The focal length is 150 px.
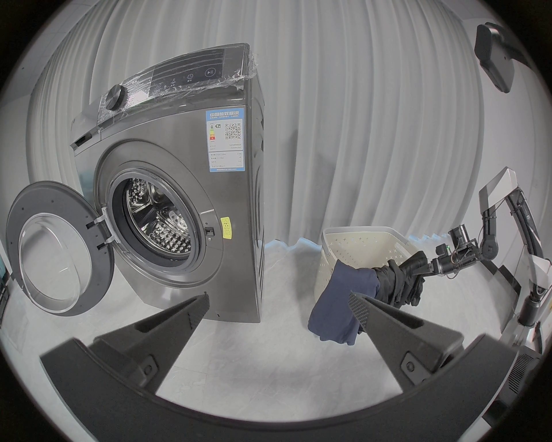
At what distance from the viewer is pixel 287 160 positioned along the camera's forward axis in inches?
31.52

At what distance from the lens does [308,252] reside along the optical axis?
3.301 ft

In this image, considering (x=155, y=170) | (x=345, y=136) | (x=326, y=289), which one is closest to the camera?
(x=155, y=170)

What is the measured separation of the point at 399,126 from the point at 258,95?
88.7cm

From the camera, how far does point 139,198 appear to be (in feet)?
1.777

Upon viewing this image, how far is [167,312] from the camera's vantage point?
61 millimetres

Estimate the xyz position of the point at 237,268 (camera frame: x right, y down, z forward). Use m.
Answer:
(-0.102, 0.128, 0.379)

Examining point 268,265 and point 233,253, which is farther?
point 268,265

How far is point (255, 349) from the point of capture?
1.514ft

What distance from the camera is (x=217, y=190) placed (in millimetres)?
278

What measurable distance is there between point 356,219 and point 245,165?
89.7 cm

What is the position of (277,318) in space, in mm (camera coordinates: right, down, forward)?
(11, 434, 587)

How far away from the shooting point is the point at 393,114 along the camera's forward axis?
61.4 cm

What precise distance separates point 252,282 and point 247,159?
0.324 metres

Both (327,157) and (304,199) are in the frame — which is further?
(304,199)

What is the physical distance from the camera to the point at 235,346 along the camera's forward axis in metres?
0.466

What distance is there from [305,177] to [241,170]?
670 millimetres
